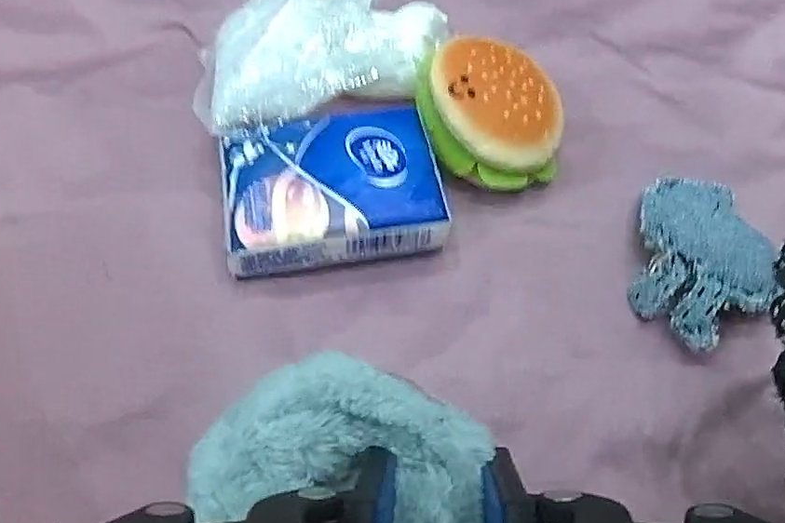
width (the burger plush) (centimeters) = 5.3
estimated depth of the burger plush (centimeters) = 23.5
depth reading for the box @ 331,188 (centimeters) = 22.3
